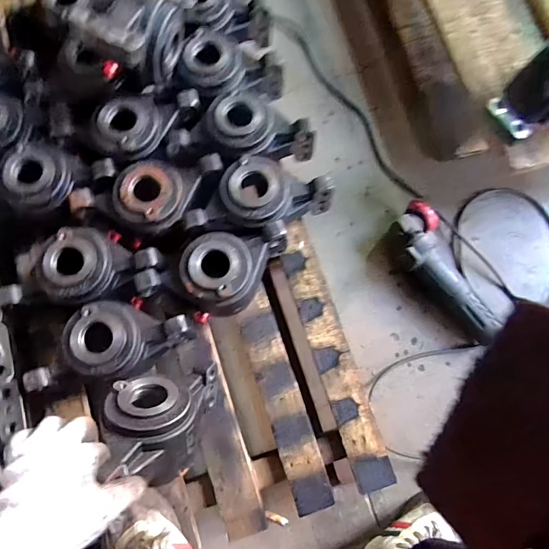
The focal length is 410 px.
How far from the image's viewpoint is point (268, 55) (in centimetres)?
67.6

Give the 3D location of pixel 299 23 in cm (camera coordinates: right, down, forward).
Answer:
(5.4, -51.8, 91.3)

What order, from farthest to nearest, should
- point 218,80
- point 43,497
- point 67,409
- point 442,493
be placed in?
point 218,80, point 67,409, point 43,497, point 442,493

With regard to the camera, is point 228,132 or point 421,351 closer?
point 228,132

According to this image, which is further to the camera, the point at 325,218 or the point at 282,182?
the point at 325,218

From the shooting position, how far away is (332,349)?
0.622 m

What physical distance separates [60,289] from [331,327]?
396 millimetres

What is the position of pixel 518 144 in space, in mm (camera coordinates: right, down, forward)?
(391, -205, 669)

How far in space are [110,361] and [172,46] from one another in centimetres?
45.7

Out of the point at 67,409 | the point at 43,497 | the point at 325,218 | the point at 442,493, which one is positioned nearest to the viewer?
the point at 442,493

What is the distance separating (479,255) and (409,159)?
0.259 m

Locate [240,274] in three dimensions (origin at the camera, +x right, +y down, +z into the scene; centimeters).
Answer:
(-4.7, 0.4, 56.6)

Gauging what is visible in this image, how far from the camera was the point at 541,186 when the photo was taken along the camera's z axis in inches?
29.66

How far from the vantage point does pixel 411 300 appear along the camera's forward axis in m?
0.733

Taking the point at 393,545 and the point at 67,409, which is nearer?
the point at 393,545

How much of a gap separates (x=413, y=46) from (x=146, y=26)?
548mm

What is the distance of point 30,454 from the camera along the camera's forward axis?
36.9 centimetres

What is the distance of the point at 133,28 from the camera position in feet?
1.845

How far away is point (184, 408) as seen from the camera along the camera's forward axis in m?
0.470

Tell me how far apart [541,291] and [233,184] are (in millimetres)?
565

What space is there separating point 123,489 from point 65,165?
1.528ft

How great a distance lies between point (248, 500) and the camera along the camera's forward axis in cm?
55.3

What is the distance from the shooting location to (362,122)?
822 mm
